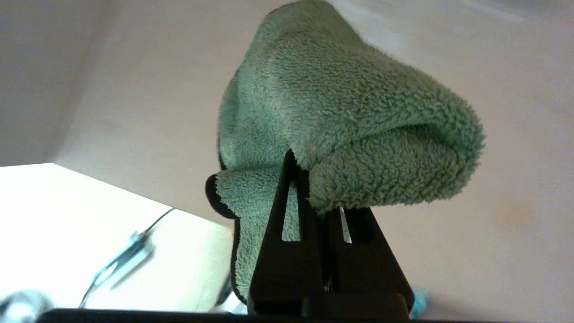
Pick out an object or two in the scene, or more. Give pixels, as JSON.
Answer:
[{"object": "cloth", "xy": [350, 112]}]

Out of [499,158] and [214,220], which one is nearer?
[214,220]

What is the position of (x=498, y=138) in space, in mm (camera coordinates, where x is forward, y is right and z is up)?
(440, 320, 40)

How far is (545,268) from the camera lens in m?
0.473

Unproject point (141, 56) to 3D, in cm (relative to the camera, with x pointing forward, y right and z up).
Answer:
(33.4, -16.8, 12.5)

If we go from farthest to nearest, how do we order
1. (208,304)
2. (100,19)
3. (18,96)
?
(208,304)
(100,19)
(18,96)

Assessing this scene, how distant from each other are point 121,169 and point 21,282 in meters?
0.188

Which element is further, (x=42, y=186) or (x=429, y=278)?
(x=429, y=278)

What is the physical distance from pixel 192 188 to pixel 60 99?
0.170 meters

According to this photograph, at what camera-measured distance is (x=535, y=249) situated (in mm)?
466

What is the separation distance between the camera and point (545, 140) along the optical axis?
1.506 feet

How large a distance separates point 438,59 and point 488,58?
8.4 cm

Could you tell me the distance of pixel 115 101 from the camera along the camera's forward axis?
33.3 cm

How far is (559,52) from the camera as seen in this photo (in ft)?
1.493

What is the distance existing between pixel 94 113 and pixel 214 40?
0.160 meters

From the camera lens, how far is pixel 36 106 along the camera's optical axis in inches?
11.20

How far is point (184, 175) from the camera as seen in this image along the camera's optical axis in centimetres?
35.3

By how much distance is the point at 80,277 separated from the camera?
1.175ft
